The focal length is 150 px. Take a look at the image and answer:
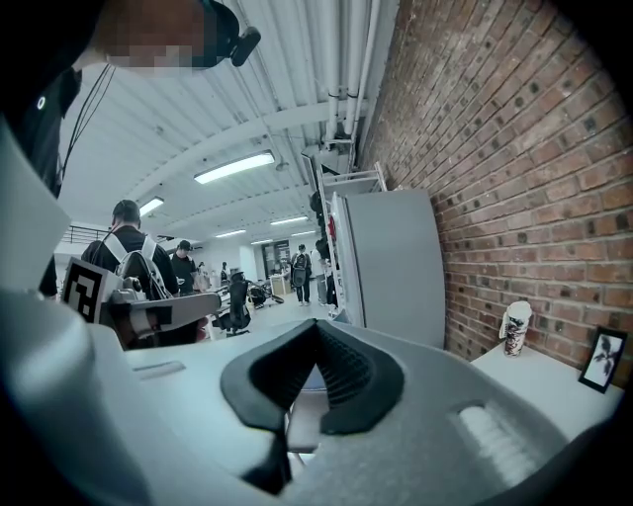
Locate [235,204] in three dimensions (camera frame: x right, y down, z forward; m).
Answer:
(-1.949, -1.081, 3.360)

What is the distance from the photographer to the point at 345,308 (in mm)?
991

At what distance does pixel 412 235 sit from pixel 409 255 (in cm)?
10.2

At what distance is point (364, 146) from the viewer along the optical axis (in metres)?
1.628

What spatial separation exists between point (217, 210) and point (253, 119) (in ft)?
9.081

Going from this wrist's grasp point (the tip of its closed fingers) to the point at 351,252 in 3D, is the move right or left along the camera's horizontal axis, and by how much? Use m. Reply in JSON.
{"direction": "right", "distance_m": 0.179}

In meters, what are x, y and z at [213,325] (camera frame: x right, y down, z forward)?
(-1.509, 1.156, 1.816)

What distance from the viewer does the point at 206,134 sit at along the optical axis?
4.512ft

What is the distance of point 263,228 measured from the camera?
4.017 metres

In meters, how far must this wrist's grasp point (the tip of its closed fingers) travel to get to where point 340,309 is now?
1.183

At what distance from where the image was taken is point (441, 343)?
621 mm

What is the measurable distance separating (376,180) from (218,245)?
4.497m

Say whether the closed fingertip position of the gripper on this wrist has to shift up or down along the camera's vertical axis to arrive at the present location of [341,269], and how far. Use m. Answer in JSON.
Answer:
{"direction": "down", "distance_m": 0.094}

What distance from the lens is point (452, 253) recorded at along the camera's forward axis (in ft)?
2.098

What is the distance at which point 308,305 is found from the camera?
359.5cm

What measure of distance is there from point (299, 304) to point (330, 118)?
382.1 centimetres

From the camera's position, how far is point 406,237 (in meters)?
0.677

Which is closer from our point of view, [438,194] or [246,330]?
[438,194]

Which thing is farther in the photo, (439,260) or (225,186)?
(225,186)

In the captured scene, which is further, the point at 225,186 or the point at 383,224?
the point at 225,186

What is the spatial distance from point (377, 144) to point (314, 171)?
1.173m

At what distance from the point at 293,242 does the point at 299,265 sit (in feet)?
2.484

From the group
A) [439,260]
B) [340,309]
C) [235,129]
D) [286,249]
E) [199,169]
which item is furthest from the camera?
[286,249]

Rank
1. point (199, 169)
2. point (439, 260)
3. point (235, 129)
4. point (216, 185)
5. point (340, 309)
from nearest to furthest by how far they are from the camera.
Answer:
point (439, 260), point (340, 309), point (235, 129), point (199, 169), point (216, 185)

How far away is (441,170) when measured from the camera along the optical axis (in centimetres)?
59.8

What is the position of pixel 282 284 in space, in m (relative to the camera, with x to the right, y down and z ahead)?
(-0.970, 1.082, 4.318)

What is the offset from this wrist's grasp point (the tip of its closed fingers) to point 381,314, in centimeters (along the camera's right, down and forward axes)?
(33.3, 27.7, 55.7)
